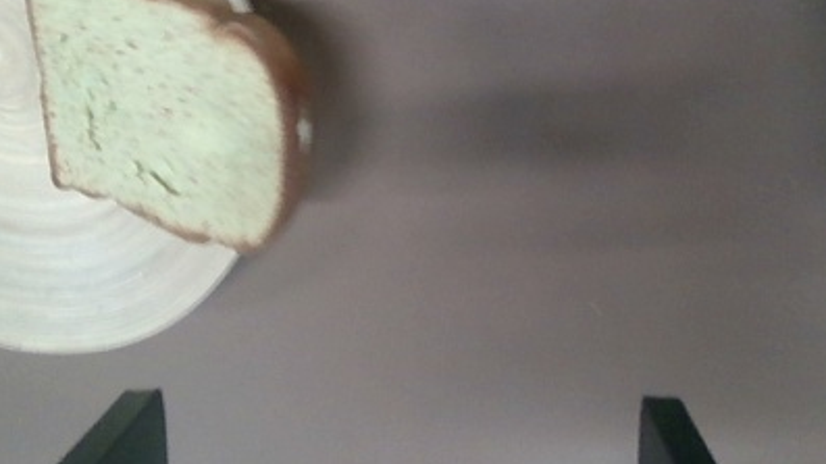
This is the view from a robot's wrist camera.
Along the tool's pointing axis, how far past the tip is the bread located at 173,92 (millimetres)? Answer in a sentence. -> Moving straight along its axis, the tool tip reaches the level of the bread located at 173,92 after 172 millimetres.
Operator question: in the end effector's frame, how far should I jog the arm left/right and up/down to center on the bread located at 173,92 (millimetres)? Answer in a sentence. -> The sideways and vertical offset from the gripper's axis to the bread located at 173,92 is 105 millimetres to the left and 52 millimetres up.
